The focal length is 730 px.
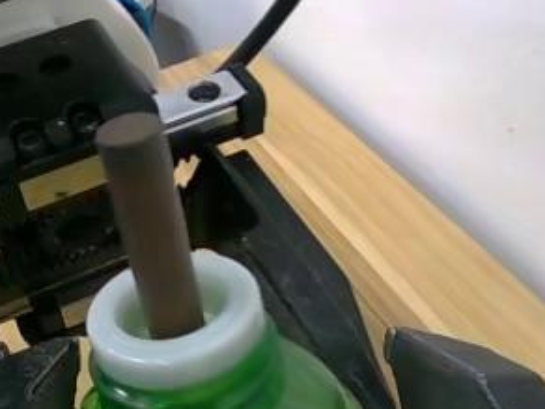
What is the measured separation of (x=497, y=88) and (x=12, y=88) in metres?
0.346

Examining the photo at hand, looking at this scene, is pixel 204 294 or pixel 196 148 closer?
pixel 204 294

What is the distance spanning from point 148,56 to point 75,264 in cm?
4.7

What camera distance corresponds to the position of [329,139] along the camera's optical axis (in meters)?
0.487

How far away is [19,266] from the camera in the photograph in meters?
0.135

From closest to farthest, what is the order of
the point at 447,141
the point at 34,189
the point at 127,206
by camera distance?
the point at 127,206, the point at 34,189, the point at 447,141

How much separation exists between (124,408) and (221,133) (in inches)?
2.92

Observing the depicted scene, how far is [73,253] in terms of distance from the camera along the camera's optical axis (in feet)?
0.450

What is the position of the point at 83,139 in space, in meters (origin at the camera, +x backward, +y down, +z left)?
(-0.121, -0.011, 0.032)

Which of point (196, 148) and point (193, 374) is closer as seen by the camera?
point (193, 374)

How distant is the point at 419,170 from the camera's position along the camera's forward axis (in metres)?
0.502

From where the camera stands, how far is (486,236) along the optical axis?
0.451 meters

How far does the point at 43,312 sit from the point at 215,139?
0.049 m

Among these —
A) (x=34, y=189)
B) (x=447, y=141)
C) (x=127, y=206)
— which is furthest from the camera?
(x=447, y=141)

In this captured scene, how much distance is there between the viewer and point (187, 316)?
8.5 centimetres

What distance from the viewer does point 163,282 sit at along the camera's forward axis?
8.2 centimetres

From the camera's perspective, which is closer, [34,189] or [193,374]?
[193,374]

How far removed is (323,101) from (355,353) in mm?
447

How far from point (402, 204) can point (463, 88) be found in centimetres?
8.2

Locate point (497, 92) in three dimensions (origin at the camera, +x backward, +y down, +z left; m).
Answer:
(-0.426, -0.060, -0.121)

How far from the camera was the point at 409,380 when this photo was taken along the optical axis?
0.089 m

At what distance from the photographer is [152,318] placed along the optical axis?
0.084 meters

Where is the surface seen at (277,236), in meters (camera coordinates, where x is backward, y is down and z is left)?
(-0.139, 0.006, -0.001)
